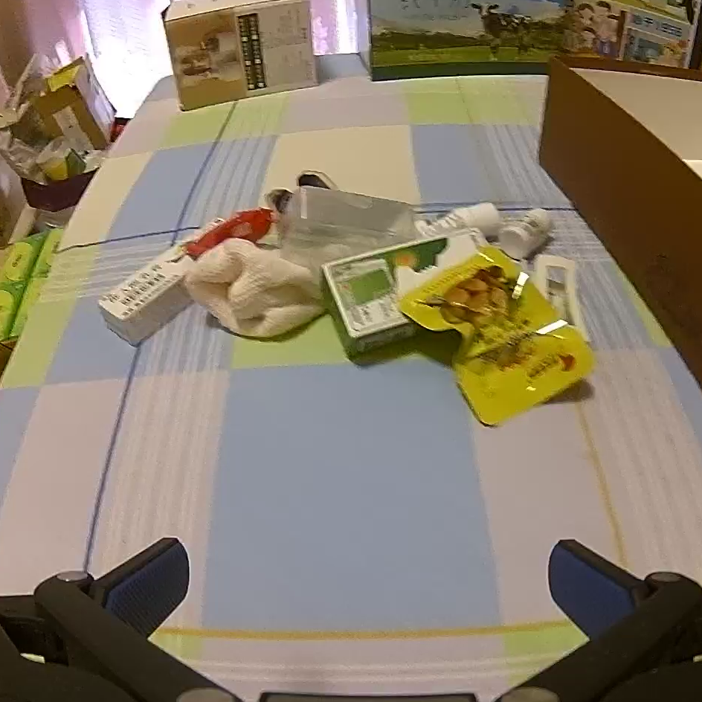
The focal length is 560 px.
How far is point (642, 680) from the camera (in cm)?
5.9
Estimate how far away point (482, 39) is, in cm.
60.2
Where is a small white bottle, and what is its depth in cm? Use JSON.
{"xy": [526, 233], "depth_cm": 39.3}
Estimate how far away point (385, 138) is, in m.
0.535
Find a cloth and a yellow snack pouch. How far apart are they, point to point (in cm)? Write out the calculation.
Cloth: pixel (254, 290), depth ≈ 33.9 cm
Yellow snack pouch: pixel (518, 357), depth ≈ 32.0 cm
Gap in the image plane ≈ 16.7 cm
Depth gap = 33.9 - 32.0 = 1.9 cm
Straight-line distance = √(gap in the image plane² + depth gap²) = √(16.7² + 1.9²) = 16.8 cm
